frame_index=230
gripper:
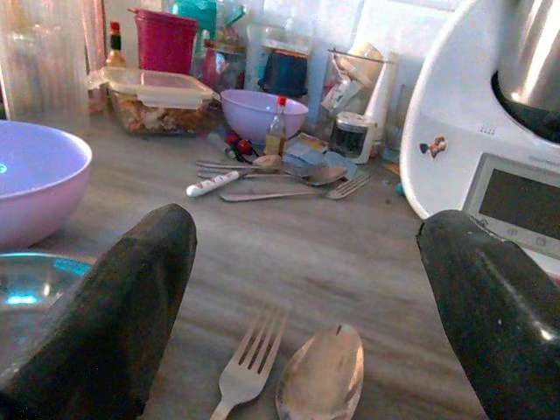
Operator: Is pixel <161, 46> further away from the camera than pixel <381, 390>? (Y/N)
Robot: Y
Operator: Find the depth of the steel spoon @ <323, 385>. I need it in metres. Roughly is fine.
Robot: It's about 0.18 m away.
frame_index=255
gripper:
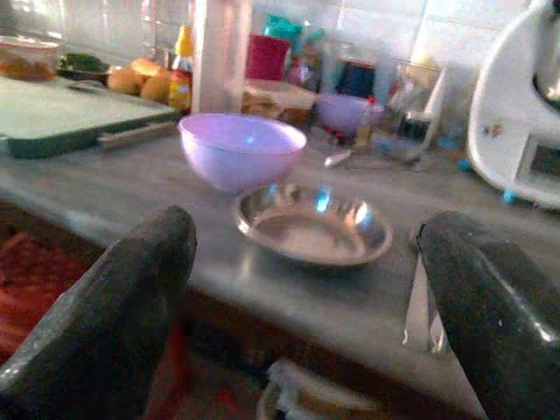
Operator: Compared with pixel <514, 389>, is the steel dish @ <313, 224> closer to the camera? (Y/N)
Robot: N
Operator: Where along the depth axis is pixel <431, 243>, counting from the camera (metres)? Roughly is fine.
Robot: 0.09 m.
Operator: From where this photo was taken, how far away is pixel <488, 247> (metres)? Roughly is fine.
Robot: It's 0.07 m away.
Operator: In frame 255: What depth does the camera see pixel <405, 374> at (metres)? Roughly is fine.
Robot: Estimated at 0.22 m.
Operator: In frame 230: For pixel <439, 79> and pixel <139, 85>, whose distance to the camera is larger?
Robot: Pixel <139, 85> is the more distant one.
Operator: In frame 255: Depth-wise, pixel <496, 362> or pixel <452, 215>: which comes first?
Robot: Pixel <496, 362>, I think.
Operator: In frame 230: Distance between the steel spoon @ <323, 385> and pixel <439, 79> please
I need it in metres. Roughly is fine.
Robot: About 0.35 m, straight-line.
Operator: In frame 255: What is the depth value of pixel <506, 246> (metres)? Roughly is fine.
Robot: The camera is 0.07 m from pixel <506, 246>.
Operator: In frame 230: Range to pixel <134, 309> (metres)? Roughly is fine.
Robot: It's about 0.06 m away.
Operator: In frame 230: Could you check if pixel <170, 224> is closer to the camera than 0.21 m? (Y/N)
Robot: Y
